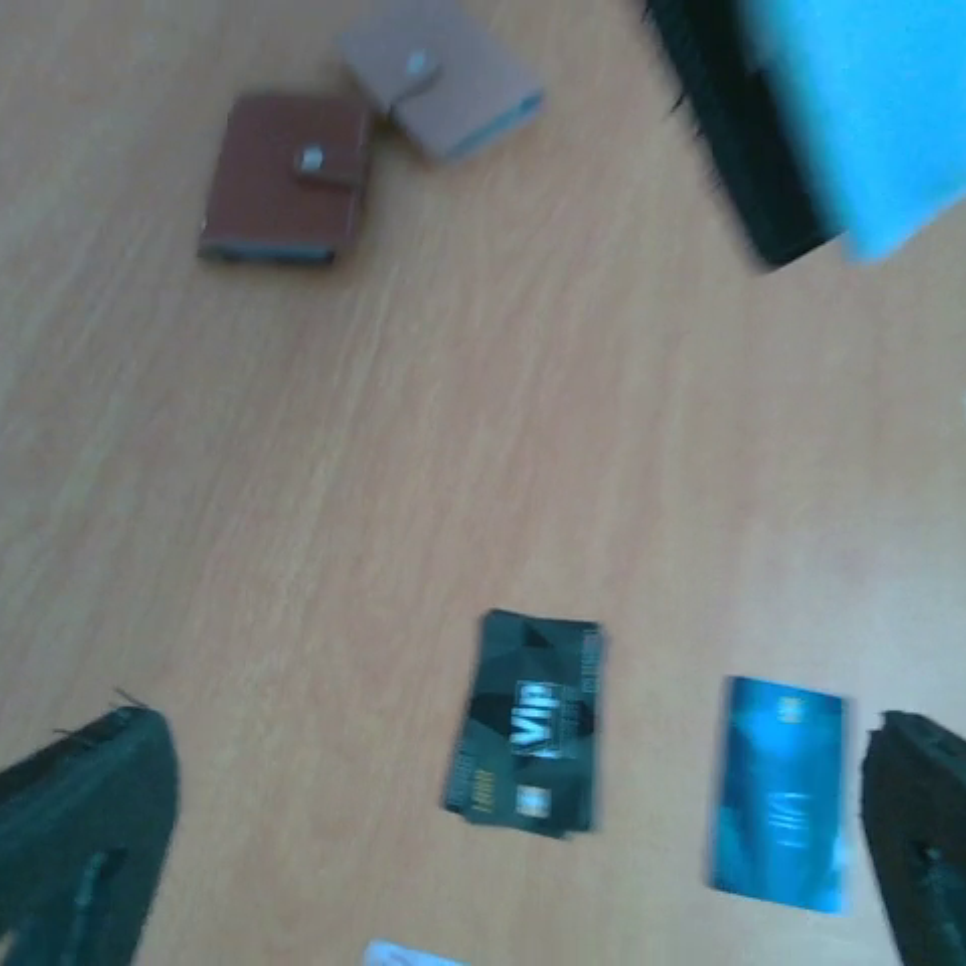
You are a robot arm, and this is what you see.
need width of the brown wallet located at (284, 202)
3.1 inches
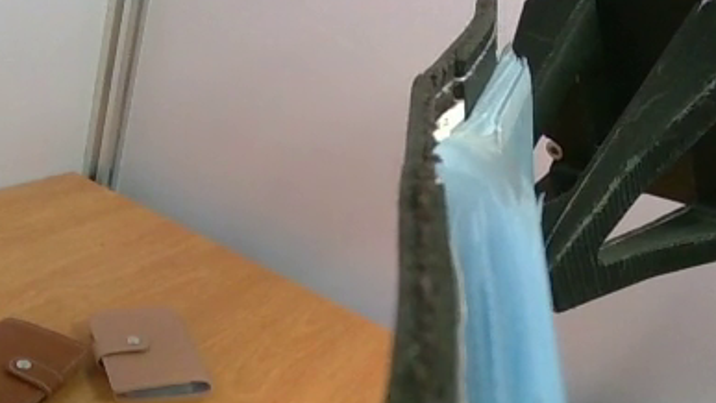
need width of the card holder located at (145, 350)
3.0 inches
